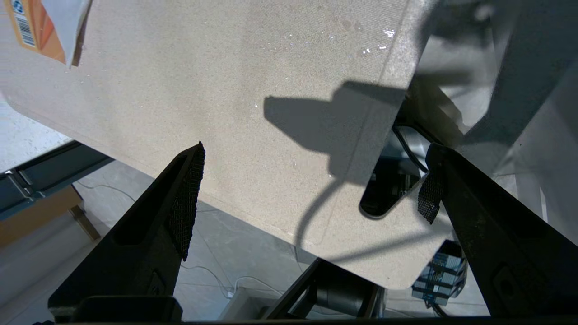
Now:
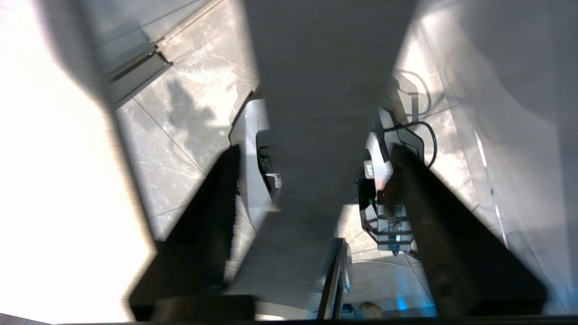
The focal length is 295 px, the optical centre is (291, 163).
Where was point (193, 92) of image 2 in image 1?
hidden
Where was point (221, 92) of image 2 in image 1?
hidden
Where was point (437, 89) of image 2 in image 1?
[507, 154]
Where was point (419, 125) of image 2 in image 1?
hidden
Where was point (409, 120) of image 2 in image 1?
hidden
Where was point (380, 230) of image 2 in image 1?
[420, 276]
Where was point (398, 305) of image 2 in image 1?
out of view
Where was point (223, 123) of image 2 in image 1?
hidden
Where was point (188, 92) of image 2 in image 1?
hidden
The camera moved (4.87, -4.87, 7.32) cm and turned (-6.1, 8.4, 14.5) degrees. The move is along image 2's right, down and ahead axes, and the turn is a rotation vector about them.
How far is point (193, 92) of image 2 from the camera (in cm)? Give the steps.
Match in image 1: hidden, so can't triangulate
Depth by eye ≈ 110.4 cm
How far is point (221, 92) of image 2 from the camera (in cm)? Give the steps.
Match in image 1: hidden, so can't triangulate
Depth by eye ≈ 107.4 cm
